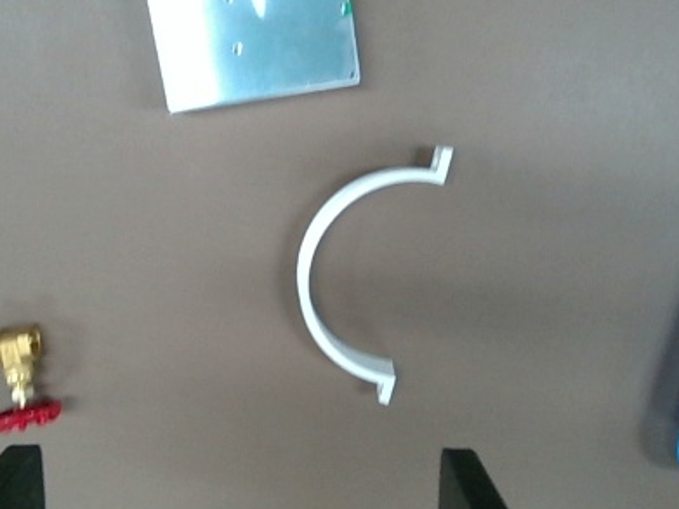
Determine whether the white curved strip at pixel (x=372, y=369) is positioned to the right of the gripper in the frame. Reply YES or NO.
YES

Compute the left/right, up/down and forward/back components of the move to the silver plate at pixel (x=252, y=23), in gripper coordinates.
Using the gripper's own axes, the move from the fingertips to the silver plate at pixel (x=252, y=23) is 0.010 m left, 0.172 m up and 0.291 m forward.

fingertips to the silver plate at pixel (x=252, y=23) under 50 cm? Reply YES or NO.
YES

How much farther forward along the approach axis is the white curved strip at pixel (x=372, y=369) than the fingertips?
Around 0.348 m to go.

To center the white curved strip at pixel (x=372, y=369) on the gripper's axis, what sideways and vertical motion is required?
Move the gripper 0.078 m right and 0.075 m down.

